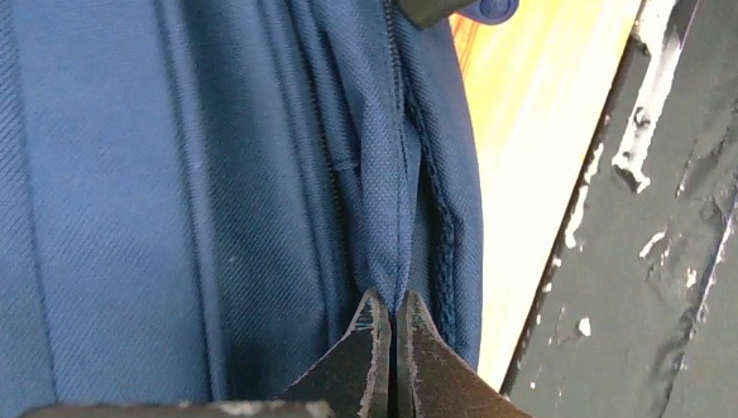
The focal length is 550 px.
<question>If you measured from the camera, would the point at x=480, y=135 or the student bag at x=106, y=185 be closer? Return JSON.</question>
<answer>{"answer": "student bag at x=106, y=185"}</answer>
